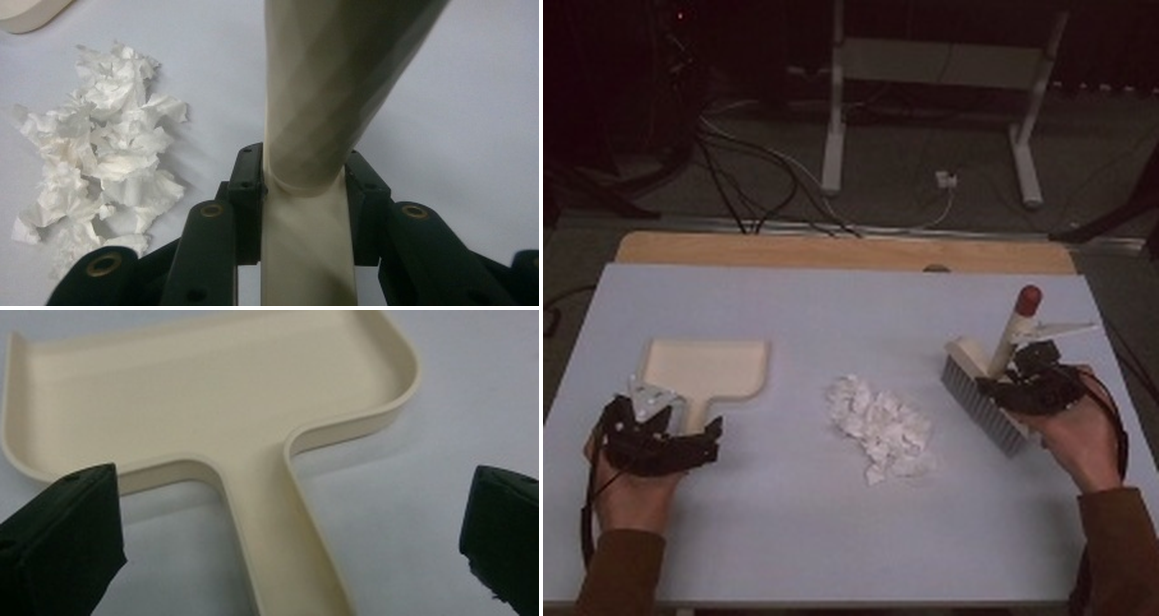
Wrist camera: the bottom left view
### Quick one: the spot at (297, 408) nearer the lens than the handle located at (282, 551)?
no

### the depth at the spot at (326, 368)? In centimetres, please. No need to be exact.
That's 19 centimetres.

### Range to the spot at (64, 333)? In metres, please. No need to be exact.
The depth is 0.20 metres.

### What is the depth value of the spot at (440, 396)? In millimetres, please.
Somewhere near 186 millimetres.

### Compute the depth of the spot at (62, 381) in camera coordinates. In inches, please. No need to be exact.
I'd say 7 inches.

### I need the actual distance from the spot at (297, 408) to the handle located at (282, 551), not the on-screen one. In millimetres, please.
My estimate is 67 millimetres.

